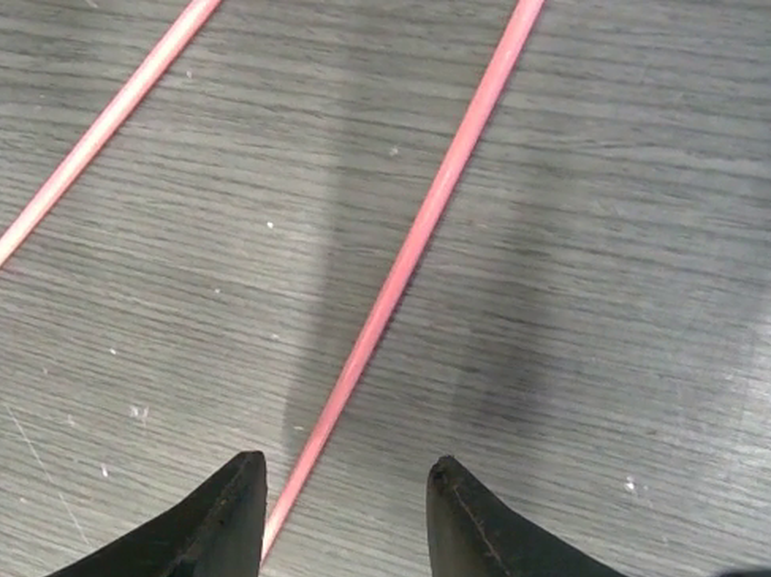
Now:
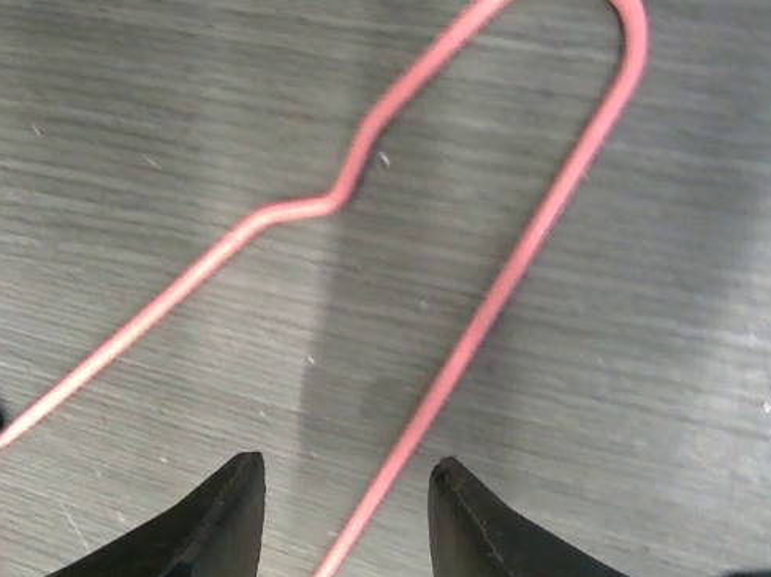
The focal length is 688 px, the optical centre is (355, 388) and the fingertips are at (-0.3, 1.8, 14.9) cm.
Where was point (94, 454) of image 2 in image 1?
[39, 349]
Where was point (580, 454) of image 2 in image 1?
[575, 321]
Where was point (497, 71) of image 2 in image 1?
out of view
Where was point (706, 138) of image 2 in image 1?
out of view
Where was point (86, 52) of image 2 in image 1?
out of view
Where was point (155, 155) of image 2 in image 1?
out of view
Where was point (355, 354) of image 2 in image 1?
[318, 215]
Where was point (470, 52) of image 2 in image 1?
out of view
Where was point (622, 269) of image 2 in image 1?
[622, 91]
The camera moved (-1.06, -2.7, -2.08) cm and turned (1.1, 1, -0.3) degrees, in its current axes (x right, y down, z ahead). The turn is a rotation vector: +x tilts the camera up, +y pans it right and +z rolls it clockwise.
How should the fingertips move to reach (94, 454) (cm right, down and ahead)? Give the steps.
In image 1: (39, 349)
Lens distortion: small
With the camera's turn undone = (39, 349) rotated by (-1.1, -1, 0.3) degrees = (25, 360)
Parallax in y = 360 - 454 = -94 px
Pixels from centre = 360 - 388 = -28 px
Depth = (focal length * move down - pixels from centre * move ahead) / parallax = (688 * (-2.7) - (-28) * (-2.08)) / (-94) = (-1857.6 - 58.24) / (-94) = -1915.84 / (-94) = 20.4 cm
Right of the camera = (x - centre x) * depth / focal length = (94 - 355) * 20.4 / 688 = -7.7 cm
Down from the camera = (y - centre y) * depth / focal length = (454 - 388) * 20.4 / 688 = 2.0 cm
From the fingertips = (right, down, depth) - fingertips = (-7.7, 2.0, 20.4) - (-0.3, 1.8, 14.9) = (-7.4, 0.2, 5.5) cm
If I closed now, would that point be between the fingertips? no
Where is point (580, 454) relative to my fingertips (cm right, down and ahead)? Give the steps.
In image 1: (575, 321)
Lens distortion: small
With the camera's turn undone = (575, 321) rotated by (-1.1, -1, 0.3) degrees = (562, 336)
Parallax in y = 336 - 454 = -118 px
Pixels from centre = 336 - 388 = -52 px
Depth = (focal length * move down - pixels from centre * move ahead) / parallax = (688 * (-2.7) - (-52) * (-2.08)) / (-118) = (-1857.6 - 108.16) / (-118) = -1965.76 / (-118) = 16.7 cm
Right of the camera = (x - centre x) * depth / focal length = (580 - 355) * 16.7 / 688 = 5.5 cm
Down from the camera = (y - centre y) * depth / focal length = (454 - 388) * 16.7 / 688 = 1.6 cm
From the fingertips = (right, down, depth) - fingertips = (5.5, 1.6, 16.7) - (-0.3, 1.8, 14.9) = (5.8, -0.2, 1.8) cm
If I closed now, would that point be between the fingertips? no
